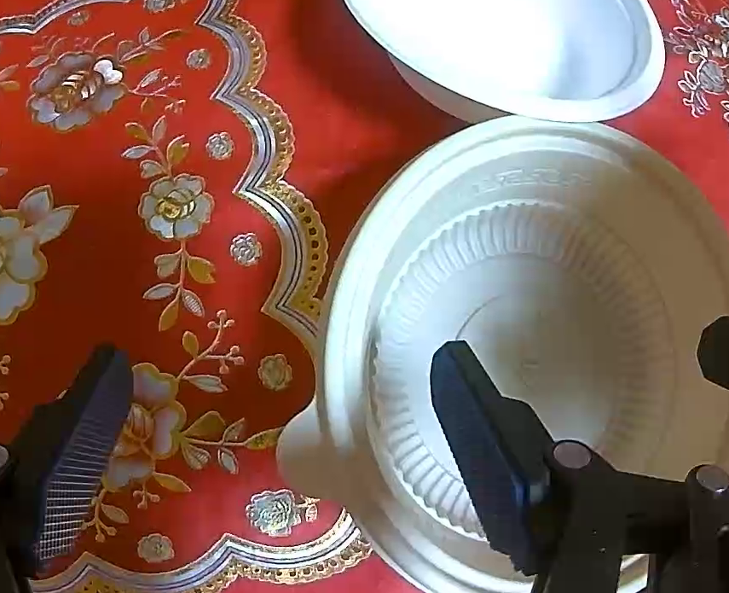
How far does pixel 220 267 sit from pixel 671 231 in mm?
158

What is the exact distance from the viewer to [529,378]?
17.7 centimetres

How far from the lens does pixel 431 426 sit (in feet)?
0.560

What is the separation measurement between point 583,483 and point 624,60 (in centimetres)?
16.6

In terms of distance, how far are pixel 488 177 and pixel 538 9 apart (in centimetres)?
11.1

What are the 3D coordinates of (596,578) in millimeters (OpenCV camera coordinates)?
(32, 38, 58)

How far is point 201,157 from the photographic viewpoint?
0.188 meters

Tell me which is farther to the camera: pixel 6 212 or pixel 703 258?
pixel 6 212

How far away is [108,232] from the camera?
17.8cm

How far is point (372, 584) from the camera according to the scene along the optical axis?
0.159 m

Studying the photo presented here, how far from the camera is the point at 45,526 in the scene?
64 mm

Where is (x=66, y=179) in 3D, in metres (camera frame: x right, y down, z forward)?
(-0.118, -0.044, 0.181)

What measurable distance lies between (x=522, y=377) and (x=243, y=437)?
0.096 m

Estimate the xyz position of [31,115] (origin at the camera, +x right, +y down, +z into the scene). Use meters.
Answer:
(-0.145, -0.076, 0.186)

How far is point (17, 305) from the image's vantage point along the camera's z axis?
16.8 cm

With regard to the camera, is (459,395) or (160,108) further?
(160,108)

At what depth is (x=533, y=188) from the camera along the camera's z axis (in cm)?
16.4

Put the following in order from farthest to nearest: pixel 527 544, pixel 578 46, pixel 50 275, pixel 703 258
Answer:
pixel 578 46
pixel 50 275
pixel 703 258
pixel 527 544

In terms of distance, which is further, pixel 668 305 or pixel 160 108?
pixel 160 108

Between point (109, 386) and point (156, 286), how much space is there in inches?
3.31

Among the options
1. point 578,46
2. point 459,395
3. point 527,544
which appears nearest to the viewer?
point 527,544

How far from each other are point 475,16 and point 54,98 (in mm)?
191

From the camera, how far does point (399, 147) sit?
0.196 meters
